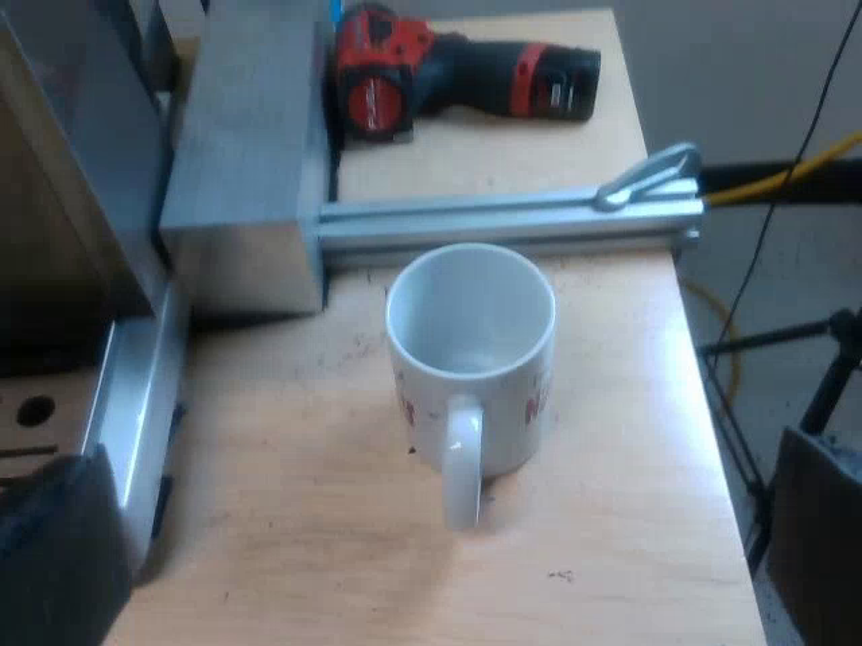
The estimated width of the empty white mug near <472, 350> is 0.07 m.
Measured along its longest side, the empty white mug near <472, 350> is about 0.13 m.
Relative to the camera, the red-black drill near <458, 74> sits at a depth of 0.60 m.
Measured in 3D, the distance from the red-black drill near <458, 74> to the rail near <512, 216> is 0.15 m.
